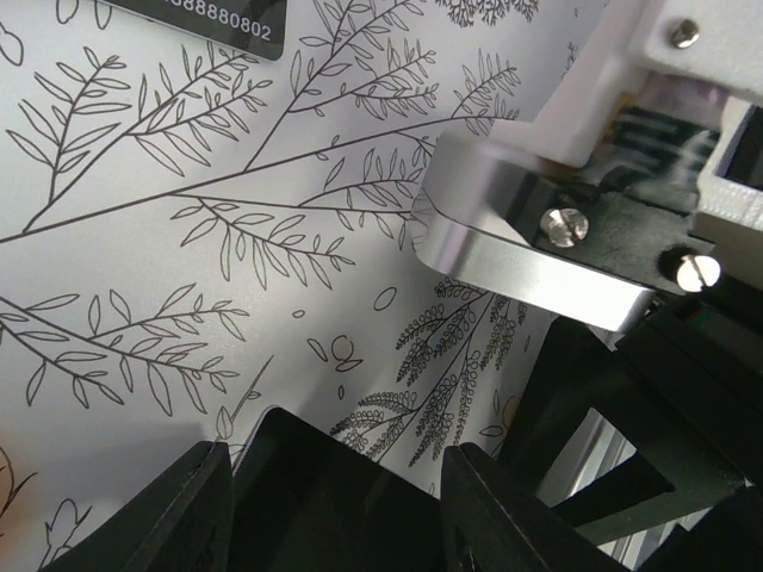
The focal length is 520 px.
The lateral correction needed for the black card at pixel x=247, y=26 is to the left.
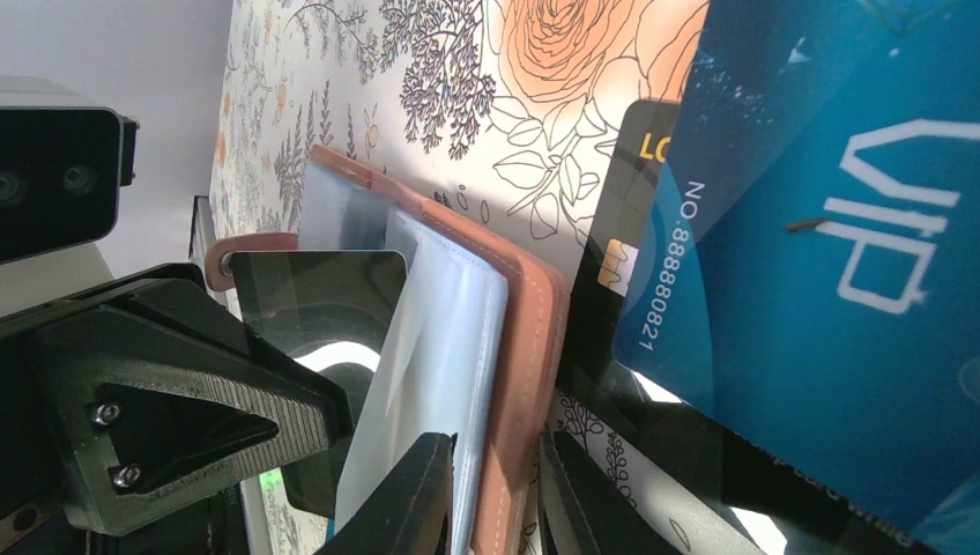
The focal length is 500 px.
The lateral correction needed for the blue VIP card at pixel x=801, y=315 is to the right.
